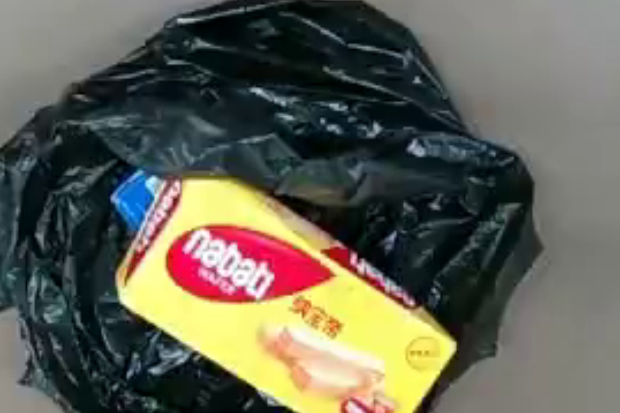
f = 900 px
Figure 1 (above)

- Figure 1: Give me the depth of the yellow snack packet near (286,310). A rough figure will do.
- 55 centimeters
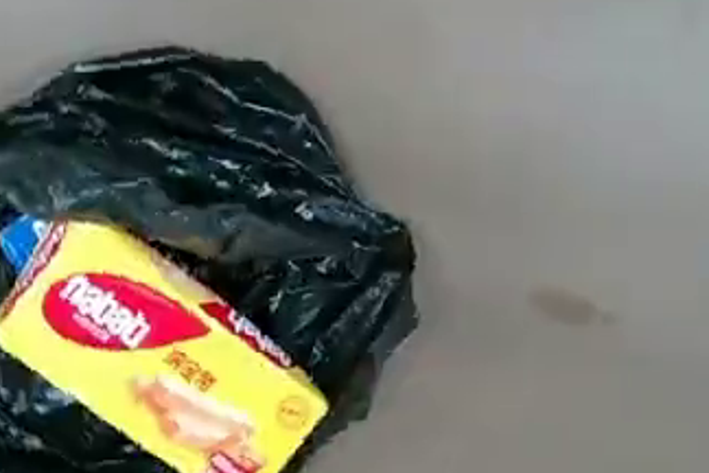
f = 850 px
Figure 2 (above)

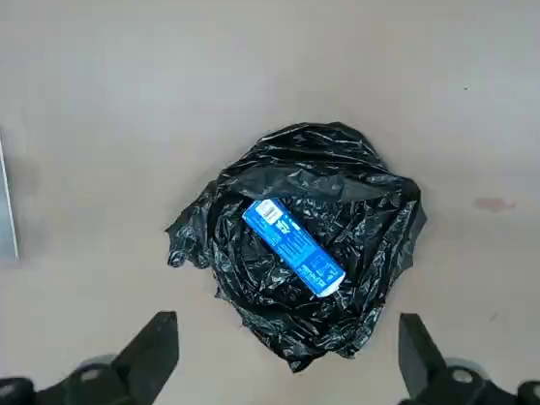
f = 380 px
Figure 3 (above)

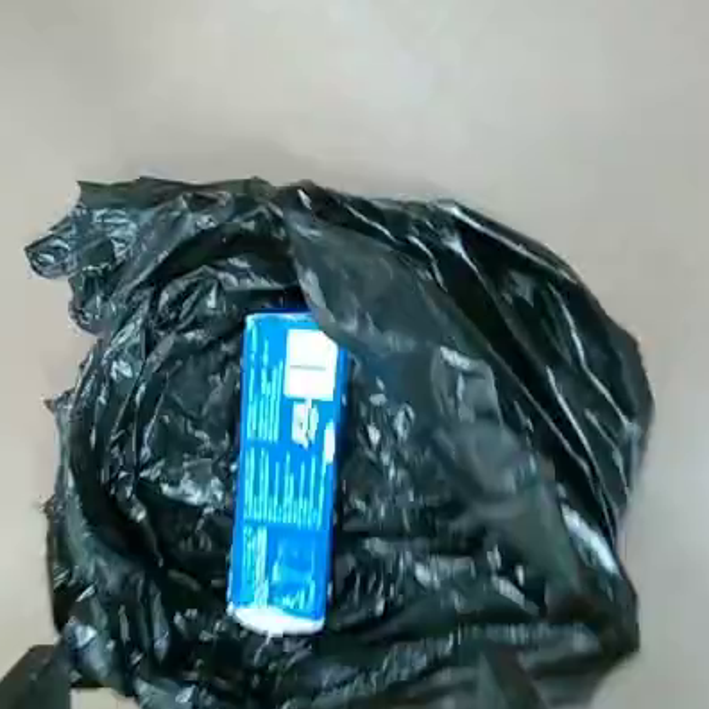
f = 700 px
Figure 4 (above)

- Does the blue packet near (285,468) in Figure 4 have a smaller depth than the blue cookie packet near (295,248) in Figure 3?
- yep
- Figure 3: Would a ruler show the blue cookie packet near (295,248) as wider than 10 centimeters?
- nope
